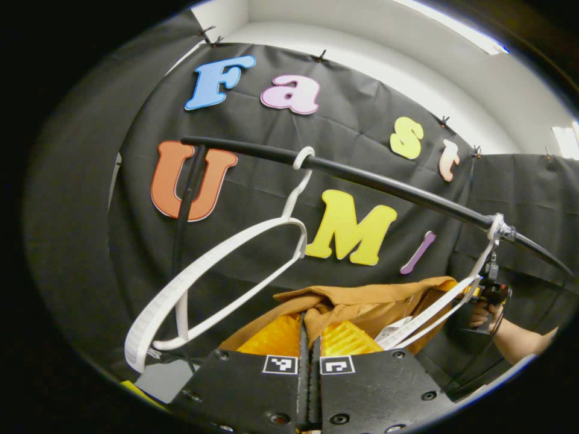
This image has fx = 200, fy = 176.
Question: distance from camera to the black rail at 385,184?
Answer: Approximately 166 millimeters.

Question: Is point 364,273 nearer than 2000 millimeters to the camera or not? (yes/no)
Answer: Yes.

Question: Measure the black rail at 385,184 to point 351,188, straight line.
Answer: Approximately 474 millimeters.

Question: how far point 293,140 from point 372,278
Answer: Approximately 659 millimeters.

